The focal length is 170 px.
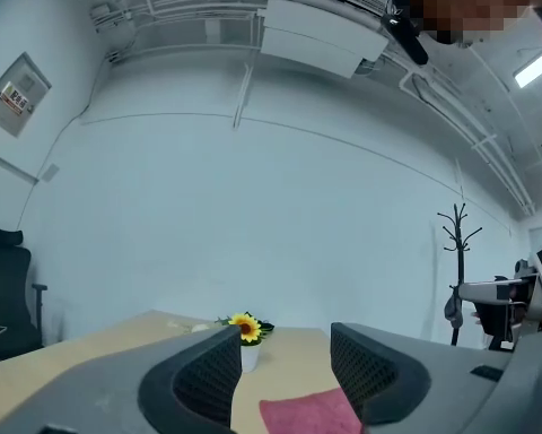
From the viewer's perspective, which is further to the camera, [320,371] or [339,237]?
[339,237]

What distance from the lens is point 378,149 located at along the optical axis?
1.334 m

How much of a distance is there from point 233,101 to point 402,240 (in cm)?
174.8

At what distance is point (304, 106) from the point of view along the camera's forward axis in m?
1.365

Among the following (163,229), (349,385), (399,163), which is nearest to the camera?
(349,385)

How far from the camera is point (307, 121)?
1.311 metres

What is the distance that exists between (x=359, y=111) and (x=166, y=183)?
1.791 m

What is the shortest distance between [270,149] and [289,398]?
4.226 feet

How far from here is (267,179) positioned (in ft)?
3.659

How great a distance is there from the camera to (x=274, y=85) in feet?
4.660

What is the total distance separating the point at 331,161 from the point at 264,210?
0.641 m

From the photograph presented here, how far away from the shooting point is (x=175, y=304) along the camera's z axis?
2.736ft

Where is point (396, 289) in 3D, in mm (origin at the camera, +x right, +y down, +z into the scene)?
(925, 516, 985)

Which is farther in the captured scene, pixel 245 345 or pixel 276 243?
pixel 276 243

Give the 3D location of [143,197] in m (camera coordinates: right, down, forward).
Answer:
(-0.825, -0.148, 0.998)

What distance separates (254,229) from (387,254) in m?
0.967

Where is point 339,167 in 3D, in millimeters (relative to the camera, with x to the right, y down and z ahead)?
(502, -378, 1211)

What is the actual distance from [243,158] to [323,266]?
2.869 ft

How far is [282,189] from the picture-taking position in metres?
1.106

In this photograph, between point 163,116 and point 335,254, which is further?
point 163,116

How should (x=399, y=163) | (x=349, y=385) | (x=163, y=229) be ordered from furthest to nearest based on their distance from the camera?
(x=399, y=163)
(x=163, y=229)
(x=349, y=385)

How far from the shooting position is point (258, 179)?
1.108 meters

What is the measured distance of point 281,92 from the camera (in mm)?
1397
